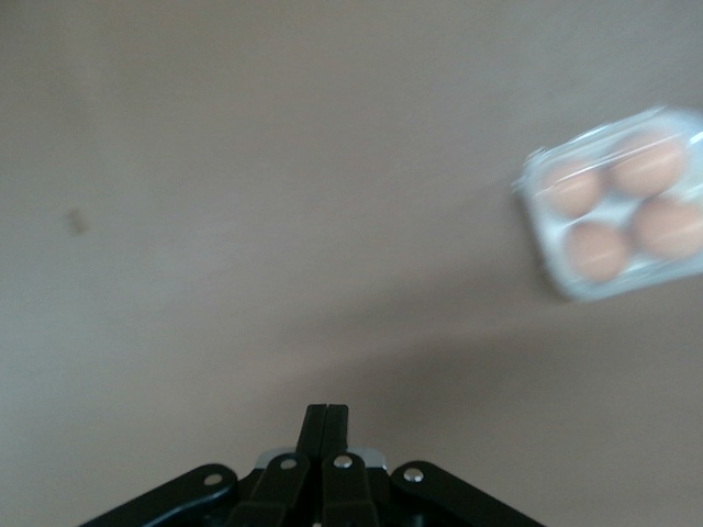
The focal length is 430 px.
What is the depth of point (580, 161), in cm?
27.5
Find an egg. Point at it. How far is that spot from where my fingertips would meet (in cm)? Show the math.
Where the fingertips would meet: at (328, 429), depth ≈ 16.4 cm
Egg: at (667, 225), depth ≈ 25.6 cm
Ahead = object depth - fingertip depth = 25.6 - 16.4 = 9.2 cm
Right of the fingertips ≈ 20.0 cm
Down from the fingertips ≈ -8.8 cm
Straight-line distance = √(ahead² + right² + down²) = √(9.2² + 20.0² + (-8.8)²) = 23.7 cm
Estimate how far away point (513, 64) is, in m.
0.314
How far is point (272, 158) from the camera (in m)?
0.395
